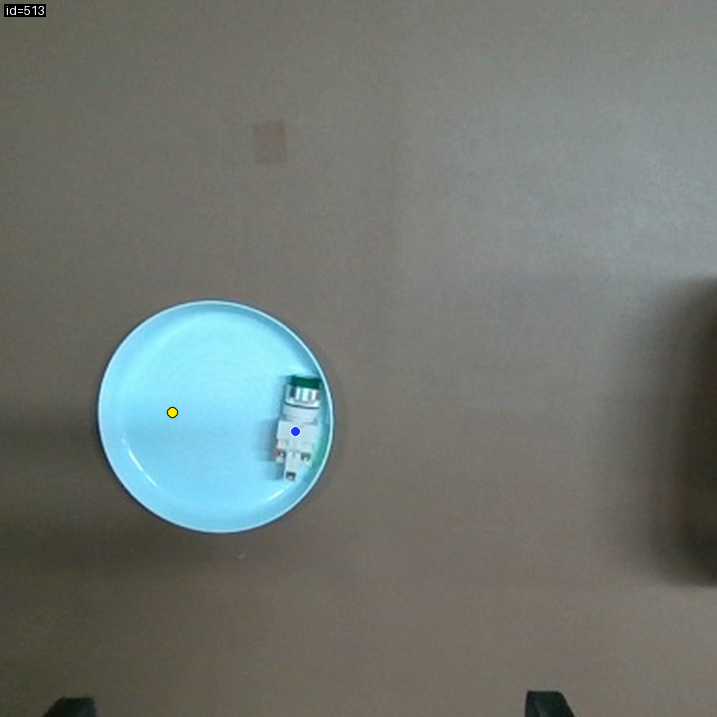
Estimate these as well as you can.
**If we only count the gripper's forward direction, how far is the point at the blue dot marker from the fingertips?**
Around 0.391 m.

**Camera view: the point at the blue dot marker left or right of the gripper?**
Left.

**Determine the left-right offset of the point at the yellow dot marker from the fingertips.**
0.141 m to the left.

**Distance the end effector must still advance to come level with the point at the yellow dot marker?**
Around 0.421 m.

